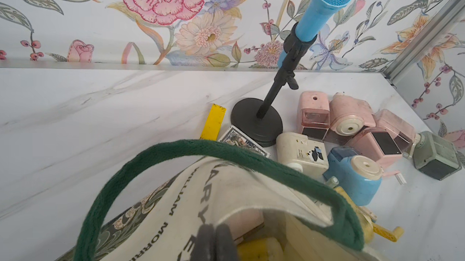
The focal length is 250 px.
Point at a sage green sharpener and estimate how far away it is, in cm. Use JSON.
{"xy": [436, 162], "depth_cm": 50.4}
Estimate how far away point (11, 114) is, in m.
0.398
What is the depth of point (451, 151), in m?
0.521
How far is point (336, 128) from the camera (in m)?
0.480
